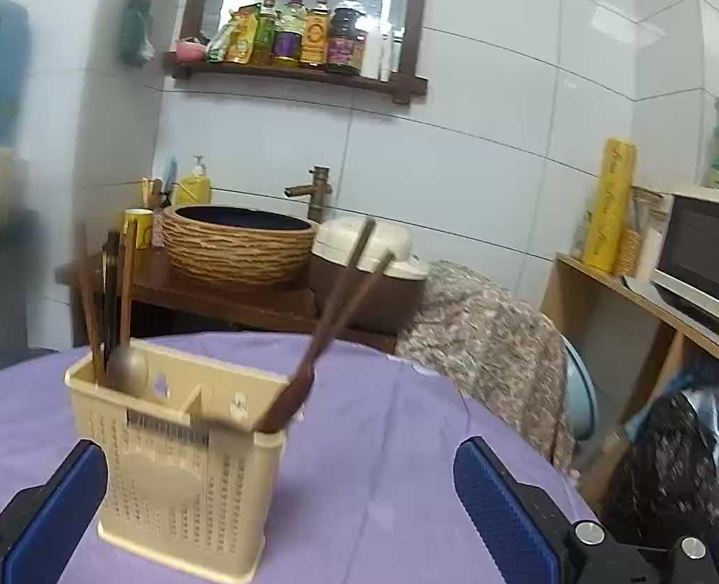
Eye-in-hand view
Query: the depth at the spoon near (128,366)? Report lengths in inches. Just the number.
Result: 11.0
Query: Give me the range from the camera to pixel (220,466). Report lengths in inches. Just the number.
Result: 8.8
Query: what depth is pixel (257,274) at
Report lengths in inches. Just the number.
Result: 35.0
Query: What's the camera depth reading for pixel (514,183)? Report lengths in inches. Just the number.
Result: 47.6
Query: From where this photo was taken, how far away is pixel (587,455)? Report lengths in inches. Just the number.
Result: 41.5
Query: Tell me the distance between the camera and pixel (294,65). Report lengths in inches. Just the number.
Result: 42.0
Query: What distance separates pixel (538,97) from the camera? Report lengths in inches. Just the number.
Result: 44.7
Query: Estimate how far from the lens pixel (449,360) is. Report lengths in inches. Just the number.
Result: 32.6
